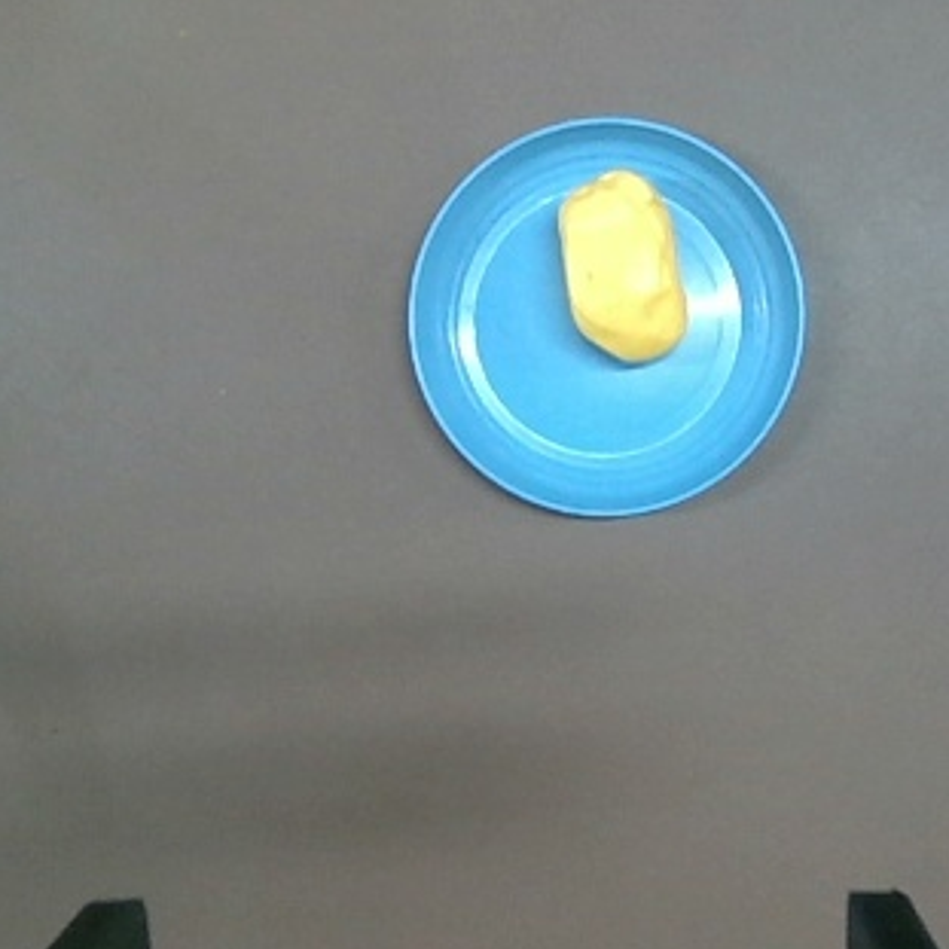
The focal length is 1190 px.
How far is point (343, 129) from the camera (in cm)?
61.5
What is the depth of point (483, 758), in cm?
63.4
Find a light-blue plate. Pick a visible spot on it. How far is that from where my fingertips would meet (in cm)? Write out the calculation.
Where the fingertips would meet: pixel (500, 913), depth ≈ 16.4 cm
Light-blue plate: pixel (581, 431), depth ≈ 61.1 cm
Ahead = object depth − fingertip depth = 61.1 − 16.4 = 44.7 cm
Right of the fingertips ≈ 1.2 cm
Down from the fingertips ≈ -8.7 cm
Distance = √(ahead² + right² + down²) = √(44.7² + 1.2² + (-8.7)²) = 45.6 cm
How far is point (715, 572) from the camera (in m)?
0.619
